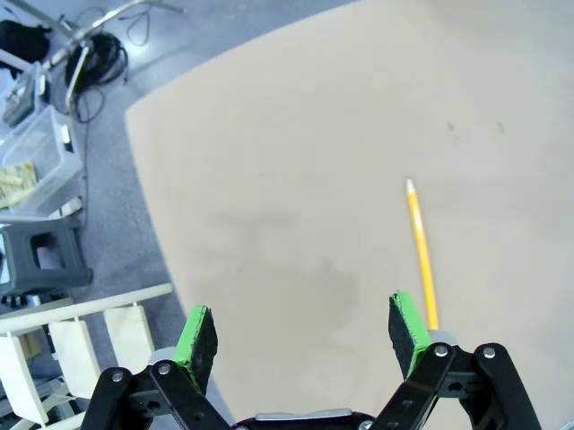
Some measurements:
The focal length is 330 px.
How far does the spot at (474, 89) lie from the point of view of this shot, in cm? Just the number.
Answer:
27.4
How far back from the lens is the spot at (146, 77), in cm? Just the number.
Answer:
132.0
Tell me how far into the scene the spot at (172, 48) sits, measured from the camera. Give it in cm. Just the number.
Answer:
129.8
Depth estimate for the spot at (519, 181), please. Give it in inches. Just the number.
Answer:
10.5
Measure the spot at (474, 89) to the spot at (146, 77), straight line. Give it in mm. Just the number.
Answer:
1442
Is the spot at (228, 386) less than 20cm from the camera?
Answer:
No.
